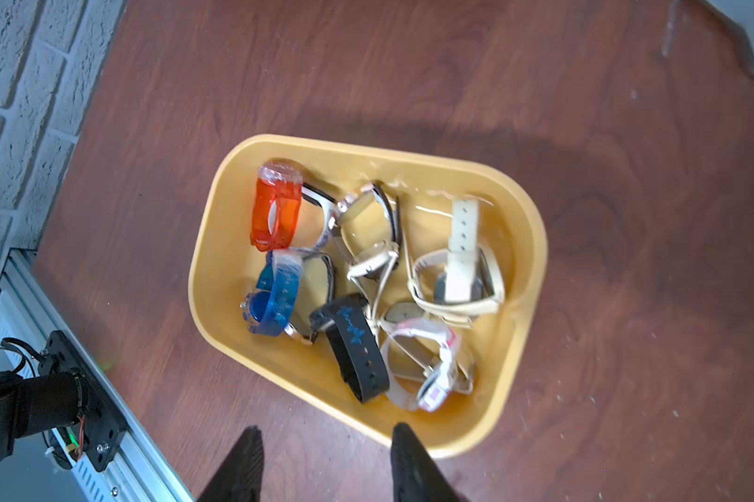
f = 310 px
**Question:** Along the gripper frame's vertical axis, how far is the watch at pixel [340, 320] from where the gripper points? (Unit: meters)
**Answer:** Down: 0.035 m.

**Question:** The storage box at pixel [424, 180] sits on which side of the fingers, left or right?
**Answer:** Right.

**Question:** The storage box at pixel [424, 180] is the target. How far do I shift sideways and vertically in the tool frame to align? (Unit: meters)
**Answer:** Right: 0.061 m and up: 0.042 m.

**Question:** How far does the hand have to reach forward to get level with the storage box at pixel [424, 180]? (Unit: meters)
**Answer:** Around 0.153 m.

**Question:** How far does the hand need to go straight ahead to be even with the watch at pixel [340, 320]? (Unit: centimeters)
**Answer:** Around 10.9 cm.

